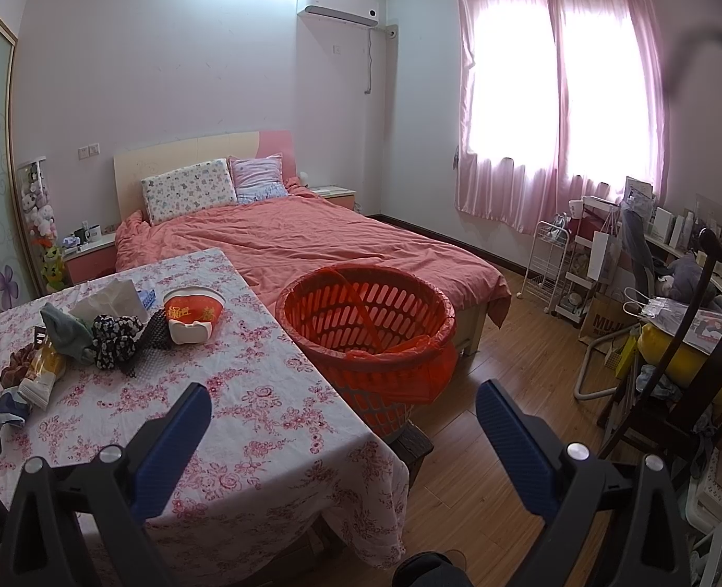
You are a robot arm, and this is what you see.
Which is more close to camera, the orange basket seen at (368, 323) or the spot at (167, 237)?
The orange basket seen at (368, 323) sits closer.
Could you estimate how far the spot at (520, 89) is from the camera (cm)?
I'd estimate 191.9 centimetres.
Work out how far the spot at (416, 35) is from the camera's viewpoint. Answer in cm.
About 246.0 centimetres from the camera.
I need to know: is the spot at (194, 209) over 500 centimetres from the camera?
Nope
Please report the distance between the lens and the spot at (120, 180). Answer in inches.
Close to 68.8 inches.
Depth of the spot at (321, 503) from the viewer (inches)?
I'd say 12.0 inches.
